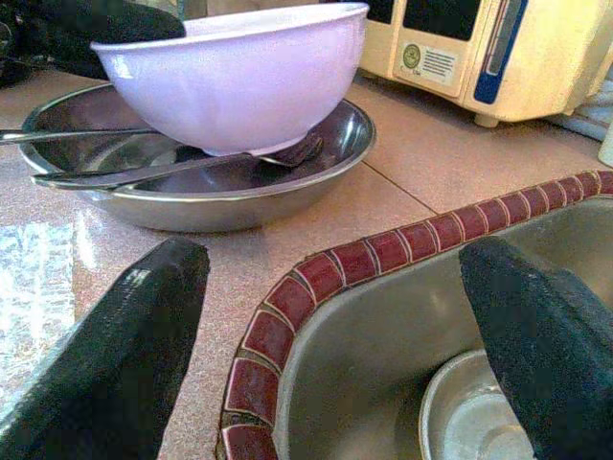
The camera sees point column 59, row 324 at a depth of 130 mm.
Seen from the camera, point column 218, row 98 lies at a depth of 165 mm.
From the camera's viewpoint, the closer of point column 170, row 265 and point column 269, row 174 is point column 170, row 265.
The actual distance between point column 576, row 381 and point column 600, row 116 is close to 371 mm.
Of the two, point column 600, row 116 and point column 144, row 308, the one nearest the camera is point column 144, row 308.
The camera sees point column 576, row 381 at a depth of 60 mm.
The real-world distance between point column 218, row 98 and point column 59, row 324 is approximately 106 mm.
